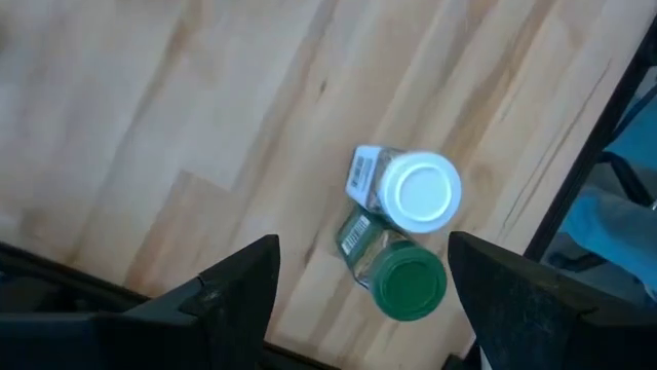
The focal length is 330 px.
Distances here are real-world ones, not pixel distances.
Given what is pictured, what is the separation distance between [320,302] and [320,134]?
15.1cm

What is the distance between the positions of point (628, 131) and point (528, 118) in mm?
105

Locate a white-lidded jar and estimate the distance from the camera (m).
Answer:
[417,192], 0.184 m

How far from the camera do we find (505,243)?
320 mm

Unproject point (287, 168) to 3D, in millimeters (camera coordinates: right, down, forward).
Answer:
(-36, -16, 279)

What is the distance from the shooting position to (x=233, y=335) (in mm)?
70

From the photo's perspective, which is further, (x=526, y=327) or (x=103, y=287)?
(x=103, y=287)

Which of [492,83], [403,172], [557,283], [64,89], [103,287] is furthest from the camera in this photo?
[492,83]

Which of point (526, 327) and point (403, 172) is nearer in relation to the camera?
point (526, 327)

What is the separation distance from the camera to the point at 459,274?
96 millimetres

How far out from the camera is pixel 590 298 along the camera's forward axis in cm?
6.2

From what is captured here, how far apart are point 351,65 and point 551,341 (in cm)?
24.9

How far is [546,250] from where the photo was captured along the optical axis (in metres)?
0.329

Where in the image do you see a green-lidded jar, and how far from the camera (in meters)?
(404, 283), 0.190 meters

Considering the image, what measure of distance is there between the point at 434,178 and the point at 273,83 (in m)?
0.153

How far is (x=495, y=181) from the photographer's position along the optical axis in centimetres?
30.7

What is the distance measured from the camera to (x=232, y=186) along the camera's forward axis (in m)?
0.275

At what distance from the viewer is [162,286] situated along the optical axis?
0.279 m

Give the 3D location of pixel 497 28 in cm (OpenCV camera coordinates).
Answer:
(14.4, -13.7, 28.4)
